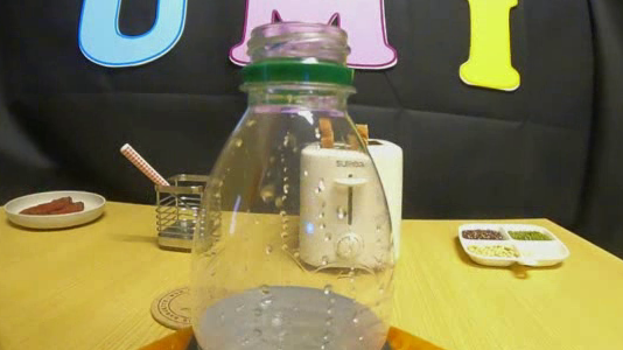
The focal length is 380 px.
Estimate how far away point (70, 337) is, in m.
0.231
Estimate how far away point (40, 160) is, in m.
0.880
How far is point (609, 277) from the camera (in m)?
0.329
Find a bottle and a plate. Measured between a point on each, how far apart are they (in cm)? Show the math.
Bottle: at (294, 244), depth ≈ 9.6 cm
Plate: at (40, 221), depth ≈ 53.7 cm
Difference across the image ≈ 42.6 cm
Depth difference = 53.7 - 9.6 = 44.1 cm
Straight-line distance = √(difference across the image² + depth difference²) = √(42.6² + 44.1²) = 61.3 cm
